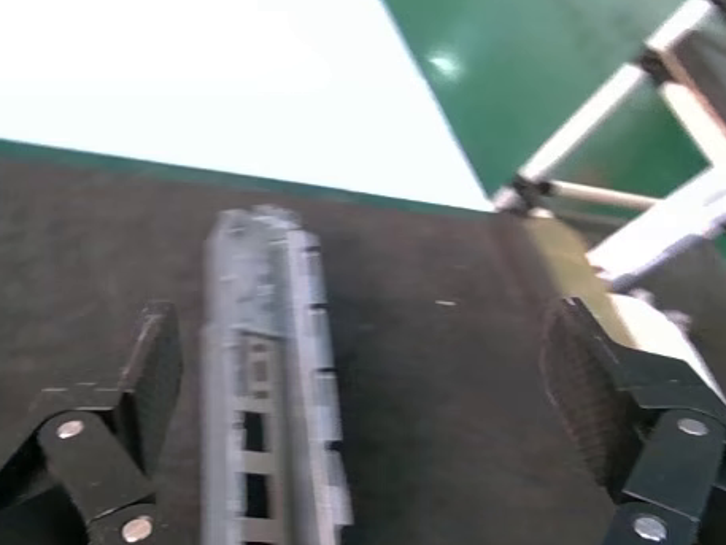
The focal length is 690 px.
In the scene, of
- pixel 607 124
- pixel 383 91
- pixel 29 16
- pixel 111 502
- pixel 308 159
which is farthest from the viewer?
pixel 607 124

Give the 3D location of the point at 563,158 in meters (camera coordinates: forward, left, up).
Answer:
(1.263, -0.354, 0.203)

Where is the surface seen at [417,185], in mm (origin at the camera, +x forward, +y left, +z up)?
(626, -47, 77)

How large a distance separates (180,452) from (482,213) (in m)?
0.225

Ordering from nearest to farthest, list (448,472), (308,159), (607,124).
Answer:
(448,472), (308,159), (607,124)

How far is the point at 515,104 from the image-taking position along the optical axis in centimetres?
195.1

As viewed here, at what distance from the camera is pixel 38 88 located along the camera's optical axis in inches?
15.90

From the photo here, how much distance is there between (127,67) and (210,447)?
1.135 ft

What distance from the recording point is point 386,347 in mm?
286

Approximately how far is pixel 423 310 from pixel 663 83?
903 millimetres

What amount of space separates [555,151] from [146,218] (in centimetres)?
109.9

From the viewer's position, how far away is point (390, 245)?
325 mm

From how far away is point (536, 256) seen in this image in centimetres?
37.7

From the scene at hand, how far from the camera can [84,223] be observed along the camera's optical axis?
0.241 meters

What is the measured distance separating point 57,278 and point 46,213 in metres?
0.027

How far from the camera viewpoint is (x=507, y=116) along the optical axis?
190.4 cm

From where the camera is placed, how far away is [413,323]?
0.993 ft

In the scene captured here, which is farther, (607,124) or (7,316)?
(607,124)

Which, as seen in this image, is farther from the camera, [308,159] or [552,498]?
[308,159]

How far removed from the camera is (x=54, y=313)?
0.702ft

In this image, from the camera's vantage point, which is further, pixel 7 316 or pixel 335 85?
pixel 335 85

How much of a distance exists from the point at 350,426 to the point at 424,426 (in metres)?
0.034

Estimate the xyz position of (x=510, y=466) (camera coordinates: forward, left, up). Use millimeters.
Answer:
(281, -59, -79)
